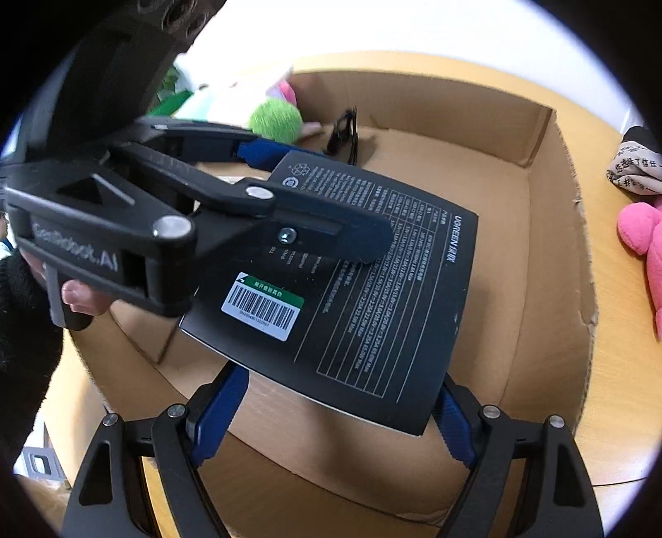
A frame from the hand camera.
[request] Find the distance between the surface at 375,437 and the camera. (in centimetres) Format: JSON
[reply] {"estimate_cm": 13.7}
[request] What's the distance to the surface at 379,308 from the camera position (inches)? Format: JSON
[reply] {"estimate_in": 3.6}
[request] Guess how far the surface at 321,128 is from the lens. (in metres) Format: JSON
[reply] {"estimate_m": 0.275}
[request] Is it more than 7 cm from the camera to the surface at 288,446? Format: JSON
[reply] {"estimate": true}
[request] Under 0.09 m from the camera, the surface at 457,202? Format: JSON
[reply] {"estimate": false}
